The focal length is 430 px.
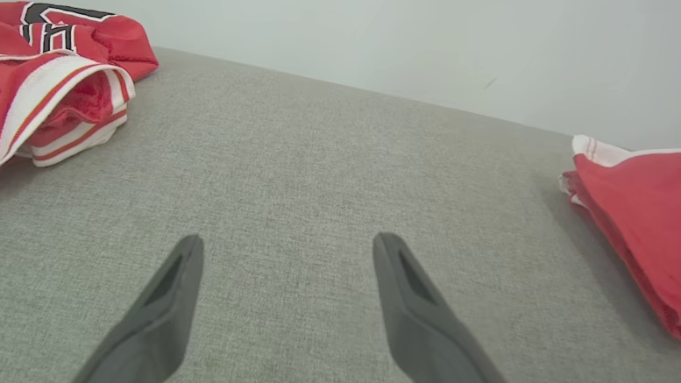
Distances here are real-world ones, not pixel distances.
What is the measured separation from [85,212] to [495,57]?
0.605 m

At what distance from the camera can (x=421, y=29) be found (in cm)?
63.3

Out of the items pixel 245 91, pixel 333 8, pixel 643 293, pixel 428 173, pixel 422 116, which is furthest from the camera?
pixel 333 8

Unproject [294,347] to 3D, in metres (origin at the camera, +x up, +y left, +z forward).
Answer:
(-0.071, 0.020, 0.186)

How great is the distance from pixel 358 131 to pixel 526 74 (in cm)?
41.9

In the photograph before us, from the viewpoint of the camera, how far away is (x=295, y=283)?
211 millimetres

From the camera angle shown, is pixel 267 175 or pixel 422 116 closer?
pixel 267 175

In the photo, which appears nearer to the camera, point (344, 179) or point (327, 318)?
point (327, 318)

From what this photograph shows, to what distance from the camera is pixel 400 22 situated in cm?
62.8

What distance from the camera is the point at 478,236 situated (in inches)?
10.86

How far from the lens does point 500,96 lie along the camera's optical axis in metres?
0.687

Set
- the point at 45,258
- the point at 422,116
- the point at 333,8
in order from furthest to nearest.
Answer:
the point at 333,8 → the point at 422,116 → the point at 45,258

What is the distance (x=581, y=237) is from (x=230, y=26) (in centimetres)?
52.1

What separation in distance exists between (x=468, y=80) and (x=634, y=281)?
45.1cm

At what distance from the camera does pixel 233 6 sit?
60.4 centimetres

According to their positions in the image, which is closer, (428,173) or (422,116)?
(428,173)

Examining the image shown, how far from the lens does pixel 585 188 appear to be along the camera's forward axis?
0.302m

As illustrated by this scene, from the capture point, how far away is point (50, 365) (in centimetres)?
15.1

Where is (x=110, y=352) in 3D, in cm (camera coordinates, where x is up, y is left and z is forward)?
(-2.8, 3.9, 6.6)

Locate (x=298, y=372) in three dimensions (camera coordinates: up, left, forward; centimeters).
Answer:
(-7.9, 1.8, 17.7)

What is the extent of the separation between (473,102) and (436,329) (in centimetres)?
65.9

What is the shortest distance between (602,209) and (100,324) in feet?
0.974

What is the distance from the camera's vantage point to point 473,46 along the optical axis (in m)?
0.649
